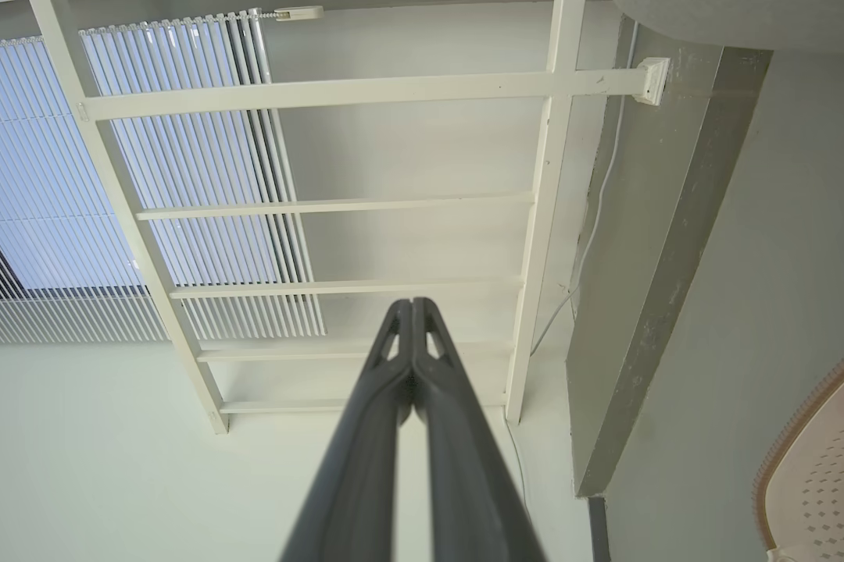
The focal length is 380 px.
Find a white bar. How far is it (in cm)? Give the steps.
Location: (335, 205)
Opposite edges: (136, 214), (534, 197)
Size in pixels = √((534 − 136)² + (214 − 197)²) = 398 px
Physical size ≈ 83.0 cm
Depth = focal length × physical size / size in pixels = 380 × 83.0 / 398 = 79.2 cm
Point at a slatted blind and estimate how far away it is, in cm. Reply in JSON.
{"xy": [19, 270], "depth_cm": 118.5}
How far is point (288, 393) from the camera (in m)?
1.154
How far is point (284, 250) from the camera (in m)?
1.010
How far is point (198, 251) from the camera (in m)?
1.012
